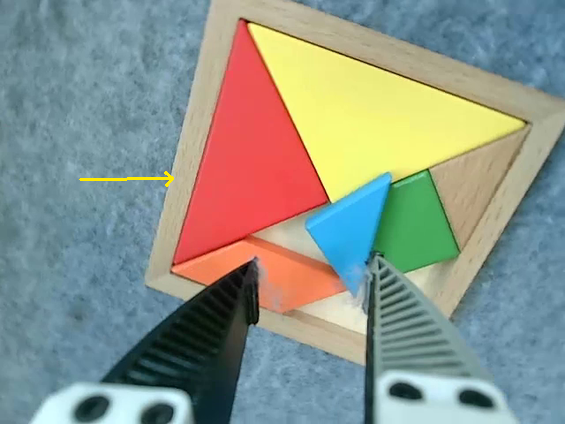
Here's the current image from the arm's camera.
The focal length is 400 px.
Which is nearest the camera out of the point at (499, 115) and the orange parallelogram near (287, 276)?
the point at (499, 115)
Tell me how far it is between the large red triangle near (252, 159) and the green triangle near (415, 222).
6.2 cm
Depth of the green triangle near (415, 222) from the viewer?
14.0 cm
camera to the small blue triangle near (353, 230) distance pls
13.6 cm
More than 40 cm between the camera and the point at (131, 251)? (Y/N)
N
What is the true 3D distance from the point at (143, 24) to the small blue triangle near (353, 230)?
10.2 cm
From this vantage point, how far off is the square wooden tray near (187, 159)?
14.5 cm
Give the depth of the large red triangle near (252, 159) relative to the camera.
14.1 cm
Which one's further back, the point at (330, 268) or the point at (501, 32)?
the point at (330, 268)
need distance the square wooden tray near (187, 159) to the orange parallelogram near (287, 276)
5.8 cm
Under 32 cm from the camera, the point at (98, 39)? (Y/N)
Y
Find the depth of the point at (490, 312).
15.7 cm
